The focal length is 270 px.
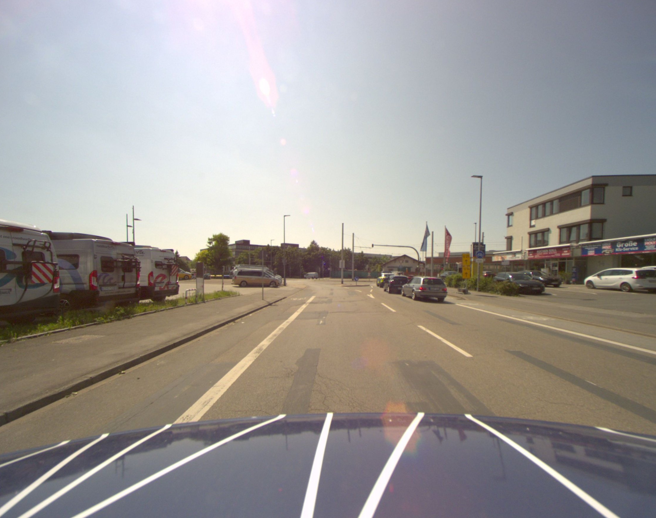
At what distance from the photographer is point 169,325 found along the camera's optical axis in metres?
8.30

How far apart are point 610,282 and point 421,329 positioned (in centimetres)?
2097

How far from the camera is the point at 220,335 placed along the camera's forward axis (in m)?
7.76

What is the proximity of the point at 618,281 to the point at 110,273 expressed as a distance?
2918 centimetres

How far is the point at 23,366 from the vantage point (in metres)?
4.62

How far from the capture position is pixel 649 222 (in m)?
26.4

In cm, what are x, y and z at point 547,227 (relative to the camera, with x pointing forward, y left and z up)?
(3264, -2653, 368)

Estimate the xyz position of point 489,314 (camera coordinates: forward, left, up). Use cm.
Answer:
(1120, -686, -239)

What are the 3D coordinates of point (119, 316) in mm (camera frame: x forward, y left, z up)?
(8176, 6365, -1772)

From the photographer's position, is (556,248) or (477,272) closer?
(477,272)

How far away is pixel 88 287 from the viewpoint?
8.18m

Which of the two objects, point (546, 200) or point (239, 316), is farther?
point (546, 200)

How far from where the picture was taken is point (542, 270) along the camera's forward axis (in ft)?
100

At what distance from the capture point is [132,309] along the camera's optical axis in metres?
10.0

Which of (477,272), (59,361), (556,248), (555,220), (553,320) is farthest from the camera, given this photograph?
(555,220)

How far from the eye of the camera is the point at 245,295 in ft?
64.3

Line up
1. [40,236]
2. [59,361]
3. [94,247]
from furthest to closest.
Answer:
1. [94,247]
2. [40,236]
3. [59,361]

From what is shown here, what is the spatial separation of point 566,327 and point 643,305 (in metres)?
8.95

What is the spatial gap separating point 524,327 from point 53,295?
13.8m

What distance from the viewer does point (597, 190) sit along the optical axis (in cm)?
2860

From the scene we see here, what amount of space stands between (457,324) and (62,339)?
10767 mm

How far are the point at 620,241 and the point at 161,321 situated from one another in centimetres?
3156

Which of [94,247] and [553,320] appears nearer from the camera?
[94,247]
